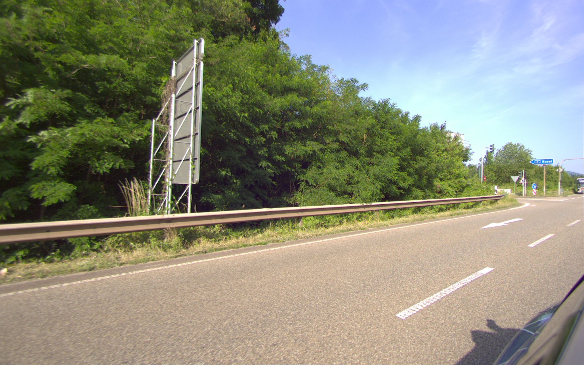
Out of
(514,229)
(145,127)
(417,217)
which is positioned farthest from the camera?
(417,217)

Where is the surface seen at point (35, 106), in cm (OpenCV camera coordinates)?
(-627, -174, 749)

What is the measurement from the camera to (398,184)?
17441 mm

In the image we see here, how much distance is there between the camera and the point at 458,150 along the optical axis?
2727 centimetres

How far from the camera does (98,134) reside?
822 centimetres

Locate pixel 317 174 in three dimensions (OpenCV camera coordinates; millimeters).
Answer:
(1507, -219, 15470)

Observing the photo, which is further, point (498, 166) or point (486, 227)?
point (498, 166)

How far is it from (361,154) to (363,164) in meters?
0.57

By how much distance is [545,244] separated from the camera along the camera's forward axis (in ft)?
24.0

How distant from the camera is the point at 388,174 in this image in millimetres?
15060

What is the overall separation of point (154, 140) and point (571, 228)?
46.7 ft

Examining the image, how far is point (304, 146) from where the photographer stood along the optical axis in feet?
48.2

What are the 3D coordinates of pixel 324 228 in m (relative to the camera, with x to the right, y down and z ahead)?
(1.09, 1.42, 9.06)

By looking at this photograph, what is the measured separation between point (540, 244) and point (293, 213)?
6177 mm

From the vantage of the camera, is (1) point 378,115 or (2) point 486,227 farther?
(1) point 378,115

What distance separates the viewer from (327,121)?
16.2 m

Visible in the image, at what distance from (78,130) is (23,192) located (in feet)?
8.44

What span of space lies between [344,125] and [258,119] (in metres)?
4.77

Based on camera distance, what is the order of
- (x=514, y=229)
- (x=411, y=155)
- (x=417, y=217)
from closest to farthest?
(x=514, y=229) → (x=417, y=217) → (x=411, y=155)

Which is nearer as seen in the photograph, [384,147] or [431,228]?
[431,228]

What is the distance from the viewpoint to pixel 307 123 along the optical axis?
673 inches

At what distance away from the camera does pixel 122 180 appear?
14.9 metres

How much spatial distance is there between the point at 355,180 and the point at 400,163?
3211mm
